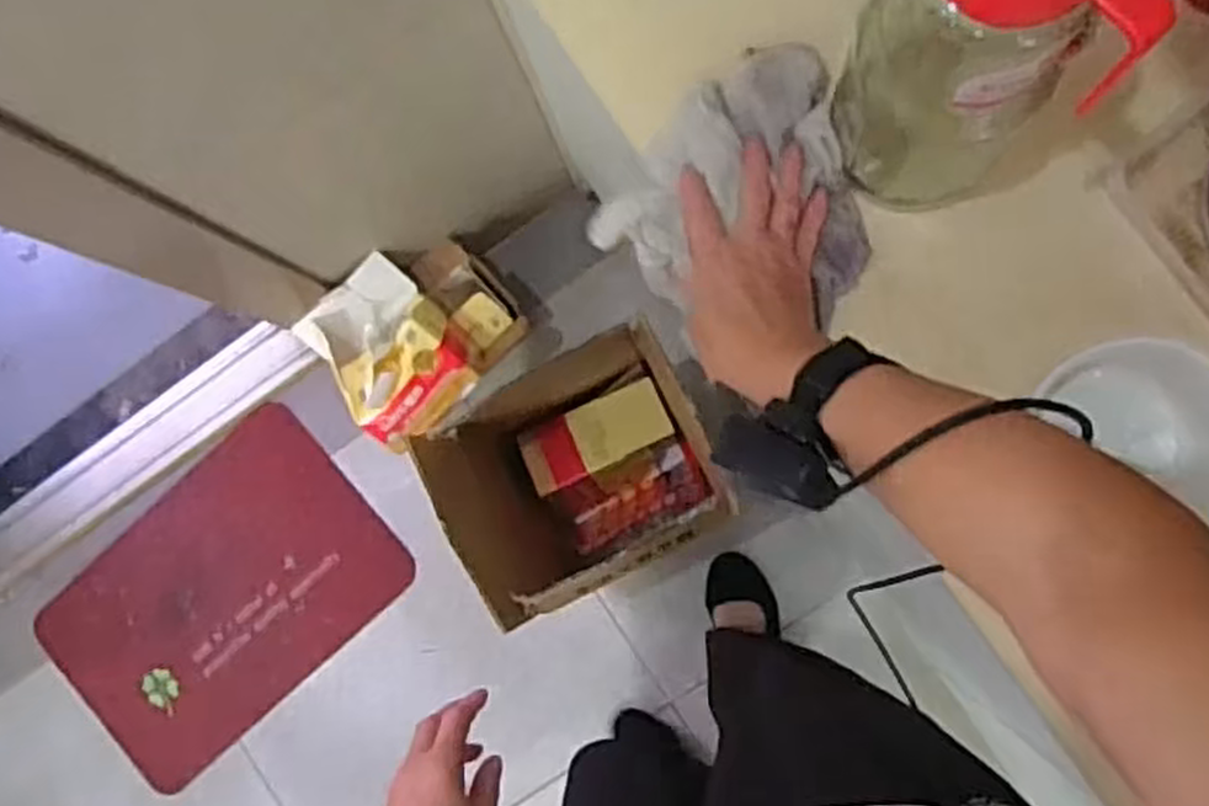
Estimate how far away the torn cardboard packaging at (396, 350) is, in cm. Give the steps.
Edges: (330, 291), (444, 415)
Real span ≈ 21.8 cm
Span in pixels = √((444 - 330)² + (415 - 291)²) = 168 px
Focal length ≈ 960 px
Depth = focal length · real span / span in pixels = 960 · 21.8 / 168 = 124.6 cm
